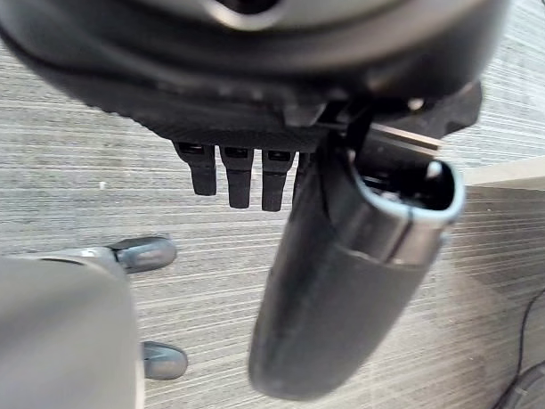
how much behind the point at (297,197) is the point at (405,374)
Answer: 69.8 cm
dist the point at (370,330) to the point at (186,314)?
Answer: 61.7 cm
Could you check which is nearer to the camera, the point at (186,314) or the point at (365,159)?
Answer: The point at (365,159)
how far away is the point at (365,159) from the point at (297,197)
Answer: 1.9 cm
The point at (483,235) is how far from the point at (68,125)?
Answer: 119.4 cm
Of the point at (68,125) and the point at (370,330), which has the smaller depth?
Answer: The point at (370,330)
